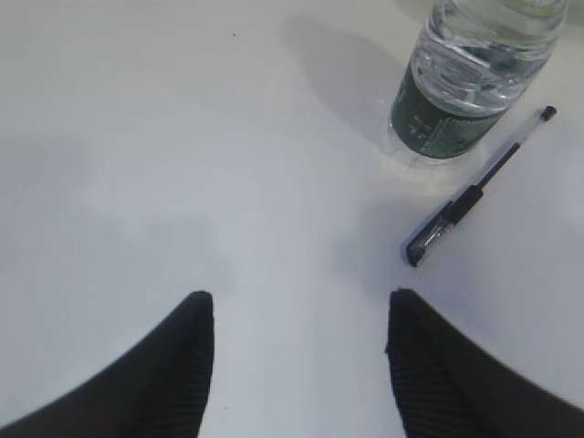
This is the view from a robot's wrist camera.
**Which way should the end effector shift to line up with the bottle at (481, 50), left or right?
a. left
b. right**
b

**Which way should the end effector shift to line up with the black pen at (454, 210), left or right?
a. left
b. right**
b

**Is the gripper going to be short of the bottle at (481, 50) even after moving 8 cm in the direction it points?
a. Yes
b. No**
a

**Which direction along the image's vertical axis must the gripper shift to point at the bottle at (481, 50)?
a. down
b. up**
b

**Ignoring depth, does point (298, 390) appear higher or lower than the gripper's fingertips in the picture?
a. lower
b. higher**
a

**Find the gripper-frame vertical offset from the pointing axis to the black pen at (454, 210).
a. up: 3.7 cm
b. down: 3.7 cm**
b

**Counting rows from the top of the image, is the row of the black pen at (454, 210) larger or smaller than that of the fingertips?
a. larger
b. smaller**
b

